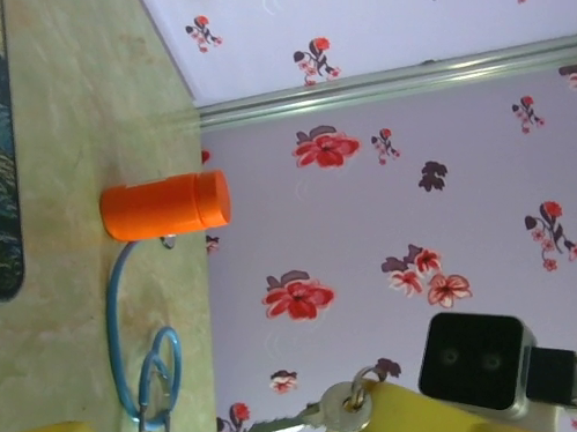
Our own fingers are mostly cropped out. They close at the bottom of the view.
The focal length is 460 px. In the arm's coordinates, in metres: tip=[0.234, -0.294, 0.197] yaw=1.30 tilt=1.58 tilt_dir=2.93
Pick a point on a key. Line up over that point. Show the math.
Key: at (326, 412)
Spot straight below the gripper: left of the picture
Gap right in the picture ≈ 0.019 m
Gap up in the picture ≈ 0.020 m
Picture right, in the arm's axes = (cos(yaw), sin(yaw)) = (cos(1.30), sin(1.30)) = (0.267, 0.964)
Picture up, in the arm's axes = (-sin(yaw), cos(yaw)) = (-0.964, 0.267)
Move = gap right × picture right + gap up × picture up = 0.019 × (0.267, 0.964) + 0.020 × (-0.964, 0.267) = (-0.014, 0.024) m
New position = tip + move = (0.234, -0.294) + (-0.014, 0.024) = (0.220, -0.270) m
Distance to move = √((-0.014)² + 0.024²) = 0.028 m
Lined up before moving (within 0.02 m)? 0.028 ≥ 0.02, so no
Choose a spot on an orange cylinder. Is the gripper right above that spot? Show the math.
Orange cylinder: at (164, 207)
Spot straight below the gripper: left of the picture
Gap right in the picture ≈ 0.030 m
Gap up in the picture ≈ 0.309 m
Picture right, in the arm's axes = (cos(yaw), sin(yaw)) = (cos(1.30), sin(1.30)) = (0.267, 0.964)
Picture up, in the arm's axes = (-sin(yaw), cos(yaw)) = (-0.964, 0.267)
Move = gap right × picture right + gap up × picture up = 0.030 × (0.267, 0.964) + 0.309 × (-0.964, 0.267) = (-0.290, 0.111) m
New position = tip + move = (0.234, -0.294) + (-0.290, 0.111) = (-0.056, -0.183) m
Distance to move = √((-0.290)² + 0.111²) = 0.311 m
Lined up (within 0.02 m)? 0.311 ≥ 0.02, so no
